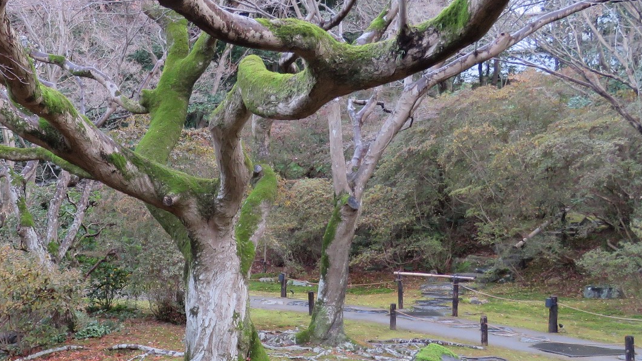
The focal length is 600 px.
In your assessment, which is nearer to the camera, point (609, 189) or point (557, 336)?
point (557, 336)

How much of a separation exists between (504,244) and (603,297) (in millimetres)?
3754

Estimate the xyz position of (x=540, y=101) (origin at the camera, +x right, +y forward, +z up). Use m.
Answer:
(6.63, 20.64, 2.40)

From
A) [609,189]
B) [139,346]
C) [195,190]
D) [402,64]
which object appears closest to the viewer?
[402,64]

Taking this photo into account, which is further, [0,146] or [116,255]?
[116,255]

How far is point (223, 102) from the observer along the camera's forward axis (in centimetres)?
580

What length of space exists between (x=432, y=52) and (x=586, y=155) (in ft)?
49.7

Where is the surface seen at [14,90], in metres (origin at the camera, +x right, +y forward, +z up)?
(-2.24, 4.09, 0.67)

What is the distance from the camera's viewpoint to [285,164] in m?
24.3

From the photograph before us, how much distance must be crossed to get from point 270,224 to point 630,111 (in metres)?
10.2

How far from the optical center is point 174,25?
7393 millimetres

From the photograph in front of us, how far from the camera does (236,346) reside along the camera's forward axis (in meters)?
6.17

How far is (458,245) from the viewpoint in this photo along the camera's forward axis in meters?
22.7

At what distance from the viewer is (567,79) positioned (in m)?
15.7

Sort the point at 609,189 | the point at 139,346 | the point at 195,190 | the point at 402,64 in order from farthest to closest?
1. the point at 609,189
2. the point at 139,346
3. the point at 195,190
4. the point at 402,64

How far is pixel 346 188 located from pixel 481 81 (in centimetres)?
1775

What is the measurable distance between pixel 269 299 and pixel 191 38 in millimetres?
8288

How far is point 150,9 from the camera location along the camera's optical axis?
7.72 meters

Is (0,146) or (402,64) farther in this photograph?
(0,146)

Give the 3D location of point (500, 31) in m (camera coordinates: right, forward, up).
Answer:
(3.20, 12.18, 2.74)

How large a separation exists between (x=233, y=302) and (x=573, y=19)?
45.6 ft

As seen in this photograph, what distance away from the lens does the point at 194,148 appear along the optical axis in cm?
1244

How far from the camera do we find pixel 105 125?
14965mm
